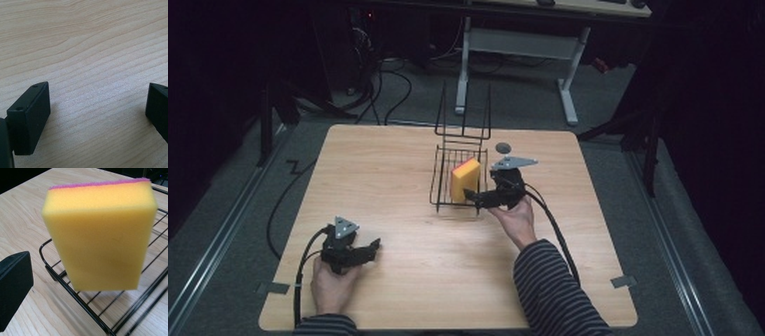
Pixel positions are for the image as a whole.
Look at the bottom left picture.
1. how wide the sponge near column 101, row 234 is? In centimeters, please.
Maybe 6.7 cm.
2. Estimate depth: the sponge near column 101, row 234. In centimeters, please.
The camera is 10.3 cm from the sponge near column 101, row 234.
